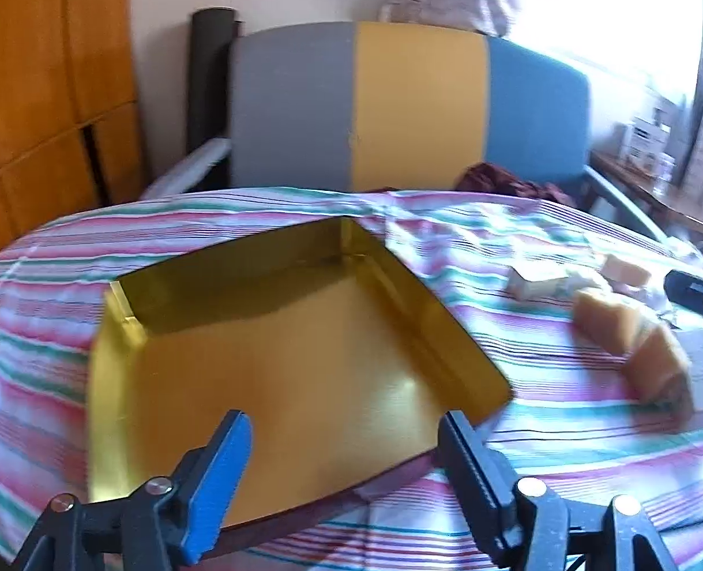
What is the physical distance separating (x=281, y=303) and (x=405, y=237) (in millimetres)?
190

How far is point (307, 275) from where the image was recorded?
38.5 centimetres

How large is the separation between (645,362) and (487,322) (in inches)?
7.07

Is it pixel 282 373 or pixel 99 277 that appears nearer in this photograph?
pixel 282 373

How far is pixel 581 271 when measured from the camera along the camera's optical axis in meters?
0.366

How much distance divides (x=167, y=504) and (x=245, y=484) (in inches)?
6.45

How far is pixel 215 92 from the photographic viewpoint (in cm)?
95.5

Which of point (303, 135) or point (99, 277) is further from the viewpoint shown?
point (303, 135)

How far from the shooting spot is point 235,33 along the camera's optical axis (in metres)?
0.919

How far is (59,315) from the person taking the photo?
13.27 inches

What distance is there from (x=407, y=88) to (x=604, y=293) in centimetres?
79.1

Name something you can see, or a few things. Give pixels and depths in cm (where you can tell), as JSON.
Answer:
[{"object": "shallow gold tray", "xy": [260, 356], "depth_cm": 29.4}, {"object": "wooden wardrobe", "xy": [6, 91]}, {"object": "striped tablecloth", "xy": [554, 472], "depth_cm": 20.3}]

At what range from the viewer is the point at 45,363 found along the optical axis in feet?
0.901

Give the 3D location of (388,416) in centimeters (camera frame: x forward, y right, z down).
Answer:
(25.0, 2.8, 9.7)

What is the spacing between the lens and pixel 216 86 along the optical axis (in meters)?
0.948

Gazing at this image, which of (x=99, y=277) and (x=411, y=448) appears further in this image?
(x=99, y=277)

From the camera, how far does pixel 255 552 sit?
0.535 ft

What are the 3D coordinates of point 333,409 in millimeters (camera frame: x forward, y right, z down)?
(256, -14, 93)
